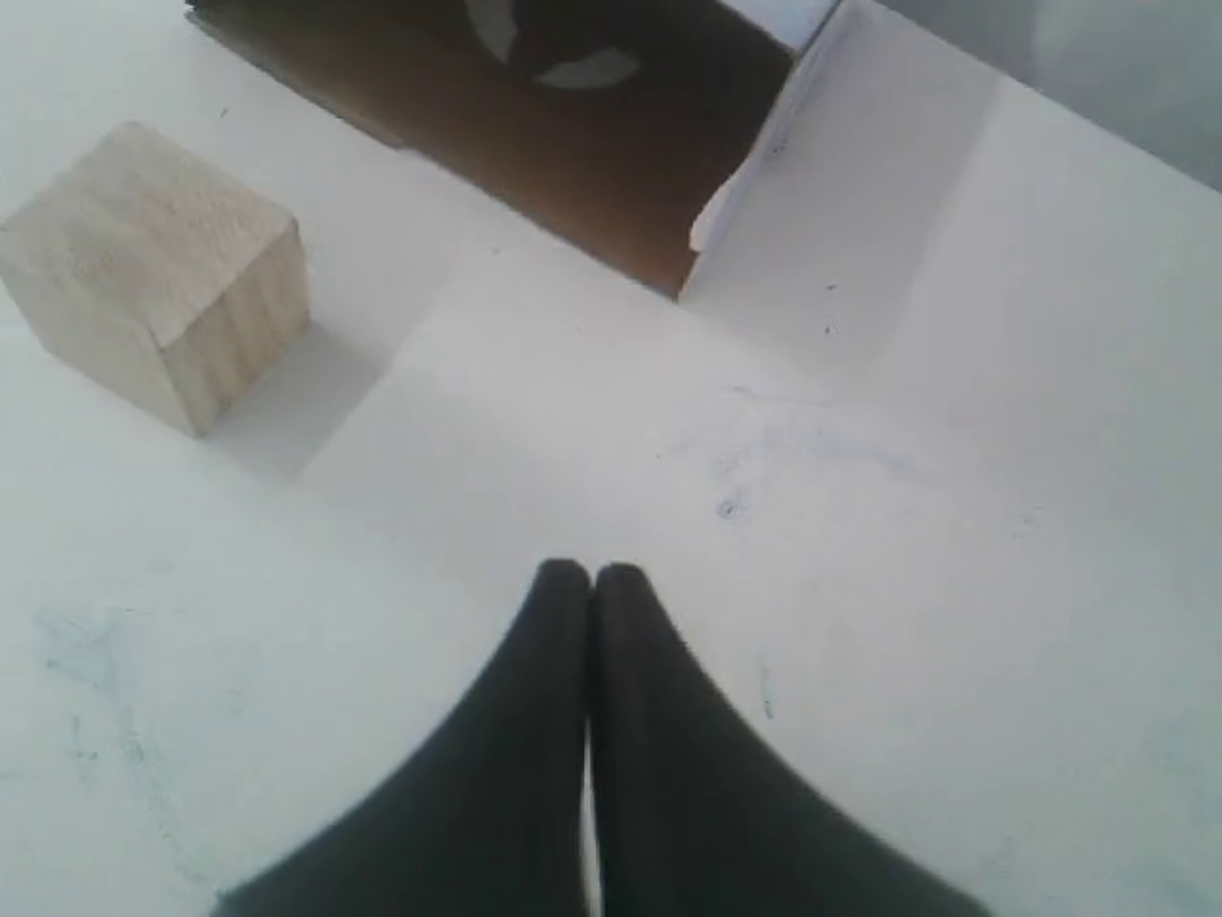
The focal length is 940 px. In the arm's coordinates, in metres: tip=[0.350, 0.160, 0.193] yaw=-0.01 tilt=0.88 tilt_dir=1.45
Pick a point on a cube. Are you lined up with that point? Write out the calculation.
Cube: at (149, 268)
Going straight down, the gripper lands at: (499, 834)
Error right in the picture ≈ -0.116 m
Error up in the picture ≈ 0.143 m
Picture right, in the arm's axes = (cos(yaw), sin(yaw)) = (cos(-0.01), sin(-0.01)) = (1.000, -0.010)
Picture up, in the arm's axes = (-sin(yaw), cos(yaw)) = (0.010, 1.000)
Move = error right × picture right + error up × picture up = -0.116 × (1.000, -0.010) + 0.143 × (0.010, 1.000) = (-0.115, 0.144) m
Goal = tip + move = (0.350, 0.160) + (-0.115, 0.144) = (0.235, 0.304) m
Length of the move = √((-0.115)² + 0.144²) = 0.184 m
Lined up (within 0.02 m)? 0.184 ≥ 0.02, so no
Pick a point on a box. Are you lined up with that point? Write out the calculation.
Box: at (472, 85)
Going straight down, the gripper lands at: (499, 834)
Error right in the picture ≈ -0.034 m
Error up in the picture ≈ 0.307 m
Picture right, in the arm's axes = (cos(yaw), sin(yaw)) = (cos(-0.01), sin(-0.01)) = (1.000, -0.010)
Picture up, in the arm's axes = (-sin(yaw), cos(yaw)) = (0.010, 1.000)
Move = error right × picture right + error up × picture up = -0.034 × (1.000, -0.010) + 0.307 × (0.010, 1.000) = (-0.031, 0.307) m
Goal = tip + move = (0.350, 0.160) + (-0.031, 0.307) = (0.319, 0.467) m
Length of the move = √((-0.031)² + 0.307²) = 0.309 m
Lined up (within 0.02 m)? 0.309 ≥ 0.02, so no
